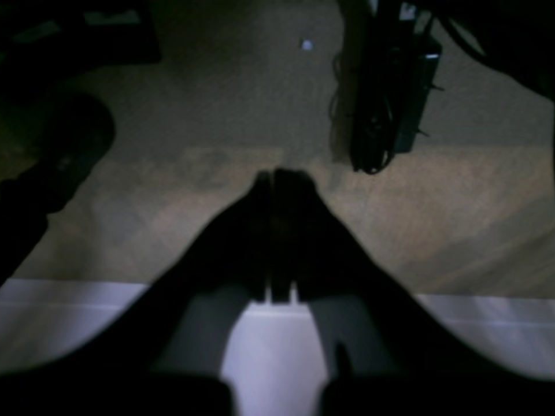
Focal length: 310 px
Tell me how far into the scene the point at (360, 36) sits, measured from the camera. -> 52.2 cm
Tell me how far into the scene the point at (283, 92) sits, measured from the camera. -> 59.7 cm
Tell me how far into the scene the point at (129, 111) sits, measured from the camera. -> 64.0 cm
Tell me how far into the scene the point at (242, 93) sits, measured from the camera. -> 60.2 cm
Tell me how far into the scene the point at (398, 134) sits, measured from the camera. -> 57.3 cm
Tell me how far into the scene the point at (159, 112) sits, measured from the camera. -> 63.9 cm
What is the depth value of the point at (433, 222)? -> 79.2 cm
